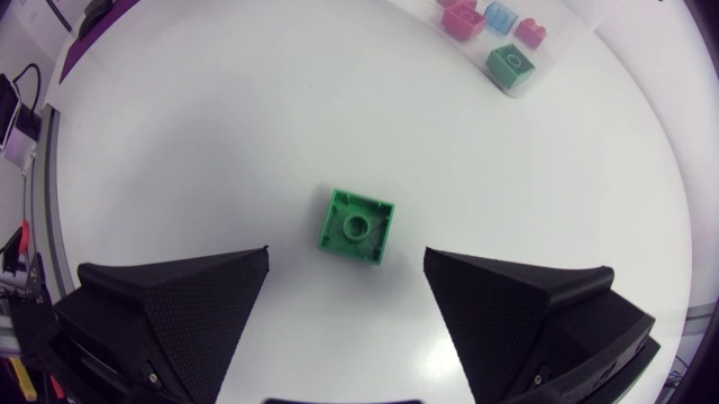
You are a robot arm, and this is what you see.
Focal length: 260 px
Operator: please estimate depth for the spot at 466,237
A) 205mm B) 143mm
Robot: B) 143mm
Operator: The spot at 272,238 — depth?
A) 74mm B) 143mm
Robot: B) 143mm
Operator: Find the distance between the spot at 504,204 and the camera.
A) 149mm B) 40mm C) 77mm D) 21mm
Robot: A) 149mm
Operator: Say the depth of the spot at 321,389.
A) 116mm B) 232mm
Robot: A) 116mm
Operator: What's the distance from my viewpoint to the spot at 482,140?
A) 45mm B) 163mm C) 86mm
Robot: B) 163mm
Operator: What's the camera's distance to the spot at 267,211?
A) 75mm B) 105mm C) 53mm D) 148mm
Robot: D) 148mm
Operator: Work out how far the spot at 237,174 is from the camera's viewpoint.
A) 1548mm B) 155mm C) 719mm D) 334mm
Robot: B) 155mm
